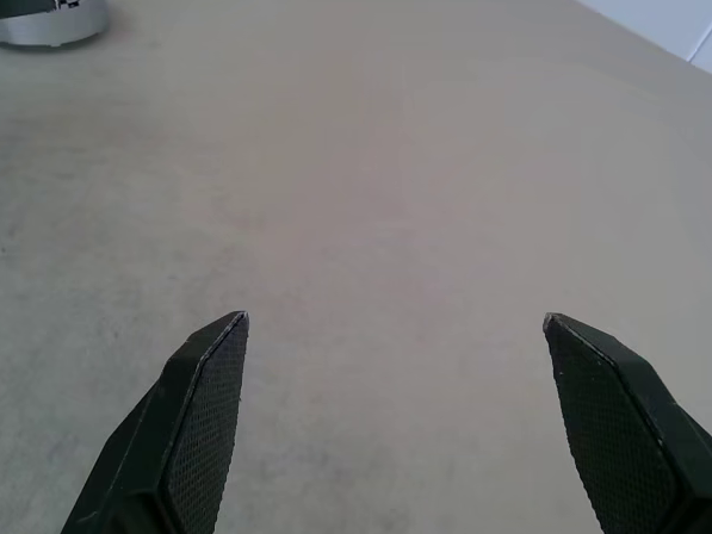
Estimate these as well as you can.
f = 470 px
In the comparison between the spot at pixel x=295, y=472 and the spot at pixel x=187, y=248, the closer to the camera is the spot at pixel x=295, y=472.
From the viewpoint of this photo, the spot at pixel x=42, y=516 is one hundred thirty-three millimetres away.
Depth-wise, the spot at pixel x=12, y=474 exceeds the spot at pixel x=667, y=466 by seventy-four millimetres.
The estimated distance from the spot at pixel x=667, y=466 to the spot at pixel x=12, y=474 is one hundred sixty-seven millimetres.
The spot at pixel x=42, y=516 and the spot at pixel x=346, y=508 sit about eighty-eight millimetres from each other.
